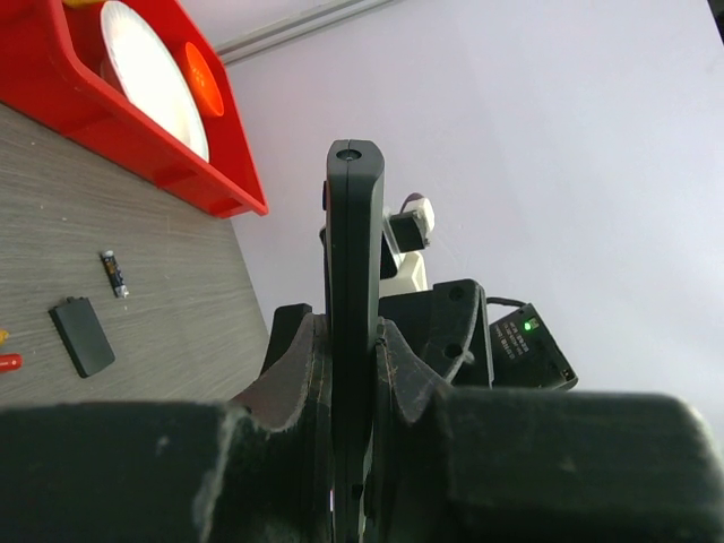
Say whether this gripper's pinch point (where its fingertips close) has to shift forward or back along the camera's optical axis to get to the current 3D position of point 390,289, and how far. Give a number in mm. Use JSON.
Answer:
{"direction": "forward", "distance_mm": 113}

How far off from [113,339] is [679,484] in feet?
1.352

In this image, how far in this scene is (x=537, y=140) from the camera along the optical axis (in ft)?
2.581

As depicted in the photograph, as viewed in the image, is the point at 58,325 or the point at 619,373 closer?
the point at 58,325

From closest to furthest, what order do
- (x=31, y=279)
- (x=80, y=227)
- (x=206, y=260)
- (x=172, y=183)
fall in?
(x=31, y=279) < (x=80, y=227) < (x=172, y=183) < (x=206, y=260)

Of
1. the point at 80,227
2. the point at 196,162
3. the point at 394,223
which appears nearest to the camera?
the point at 394,223

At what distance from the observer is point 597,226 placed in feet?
2.556

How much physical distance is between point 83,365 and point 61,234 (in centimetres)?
10.9

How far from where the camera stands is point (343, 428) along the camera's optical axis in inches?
4.74

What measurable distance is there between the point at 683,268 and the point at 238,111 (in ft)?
2.670

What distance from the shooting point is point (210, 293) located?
23.31 inches

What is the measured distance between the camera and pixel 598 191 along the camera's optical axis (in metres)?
0.780

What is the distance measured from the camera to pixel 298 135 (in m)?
0.808

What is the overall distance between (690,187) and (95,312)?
91.1 centimetres

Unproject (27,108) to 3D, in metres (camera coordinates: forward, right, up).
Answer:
(0.343, -0.262, 0.130)

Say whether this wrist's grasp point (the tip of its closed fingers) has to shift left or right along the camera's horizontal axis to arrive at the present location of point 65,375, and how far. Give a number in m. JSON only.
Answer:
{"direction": "left", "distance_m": 0.204}

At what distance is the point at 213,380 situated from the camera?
0.517 metres

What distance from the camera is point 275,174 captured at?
808 mm

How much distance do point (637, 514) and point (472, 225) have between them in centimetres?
78.9

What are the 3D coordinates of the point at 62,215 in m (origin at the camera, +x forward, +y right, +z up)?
(0.359, -0.245, 0.048)

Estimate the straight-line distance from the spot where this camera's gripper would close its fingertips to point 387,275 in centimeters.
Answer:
11.7

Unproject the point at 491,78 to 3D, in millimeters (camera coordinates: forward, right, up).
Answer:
(793, 231, 351)

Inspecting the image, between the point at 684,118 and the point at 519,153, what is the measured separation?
0.293m

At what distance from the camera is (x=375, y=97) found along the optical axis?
2.632ft

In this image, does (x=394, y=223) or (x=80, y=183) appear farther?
(x=80, y=183)

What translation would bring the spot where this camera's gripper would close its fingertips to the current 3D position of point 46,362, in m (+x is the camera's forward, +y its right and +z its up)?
(0.146, -0.209, -0.041)

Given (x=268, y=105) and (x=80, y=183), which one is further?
(x=268, y=105)
